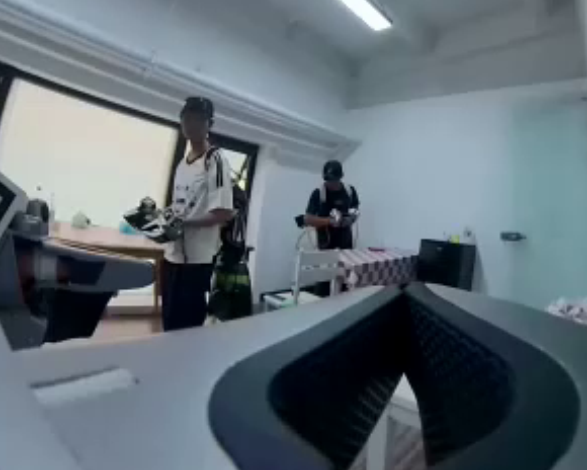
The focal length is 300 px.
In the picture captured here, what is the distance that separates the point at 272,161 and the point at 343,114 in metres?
1.236

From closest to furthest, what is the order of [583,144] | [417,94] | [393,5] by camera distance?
[583,144]
[393,5]
[417,94]

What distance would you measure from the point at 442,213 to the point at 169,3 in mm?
3423

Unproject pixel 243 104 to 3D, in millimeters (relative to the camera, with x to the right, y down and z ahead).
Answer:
(-520, -1182, 2808)

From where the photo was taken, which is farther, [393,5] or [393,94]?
[393,94]

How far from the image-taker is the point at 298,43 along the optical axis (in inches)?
131.62

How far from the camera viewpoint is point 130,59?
2.154 m

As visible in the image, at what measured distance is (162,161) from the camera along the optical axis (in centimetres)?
319.4

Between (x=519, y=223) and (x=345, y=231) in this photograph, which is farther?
(x=345, y=231)

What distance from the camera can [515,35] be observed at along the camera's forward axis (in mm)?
2117

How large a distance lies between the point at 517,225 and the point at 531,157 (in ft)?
2.197

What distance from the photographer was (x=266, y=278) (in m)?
3.892

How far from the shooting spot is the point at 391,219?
3.413m

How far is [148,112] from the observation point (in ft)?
9.392

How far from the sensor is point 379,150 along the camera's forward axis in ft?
11.613

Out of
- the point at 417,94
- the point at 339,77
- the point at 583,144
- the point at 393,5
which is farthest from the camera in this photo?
the point at 339,77

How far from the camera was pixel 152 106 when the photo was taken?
2801 mm

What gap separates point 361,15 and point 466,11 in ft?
4.789

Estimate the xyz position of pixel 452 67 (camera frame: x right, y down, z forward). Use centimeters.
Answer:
(171.5, -184.5, 273.6)

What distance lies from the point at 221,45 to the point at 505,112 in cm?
300.4

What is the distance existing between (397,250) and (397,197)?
24.10 inches

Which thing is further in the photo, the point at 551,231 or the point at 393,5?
the point at 393,5

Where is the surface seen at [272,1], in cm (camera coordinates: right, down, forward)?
(-43.1, -254.0, 289.5)
